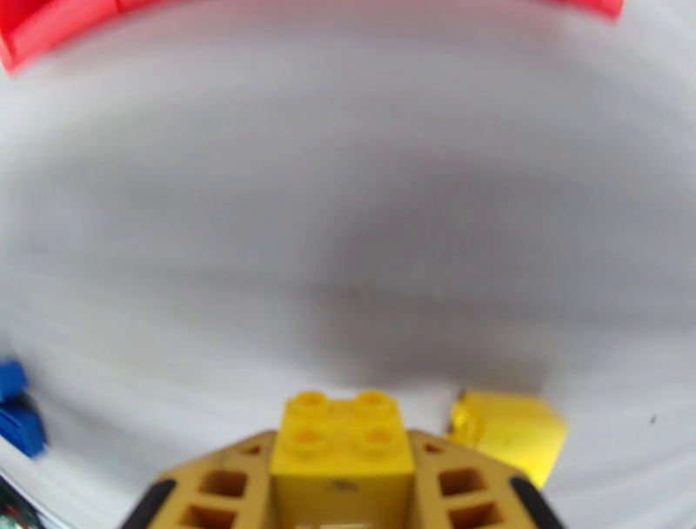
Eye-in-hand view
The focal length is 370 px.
**Give an estimate of the distance between the point at x=181, y=408 and the point at x=379, y=288. I need it in centimeters.**
11.0

**How far does the camera sit from the point at x=236, y=451 (centimeters)?**
7.6

**how far away is the point at x=445, y=486 from the camera in this shot
I need it in centimeters.**
6.9

**the depth at the point at x=575, y=79 (centimeters)?**
12.8

**What's the depth of the point at x=181, y=408 in this frame (centimeters)?**
15.2

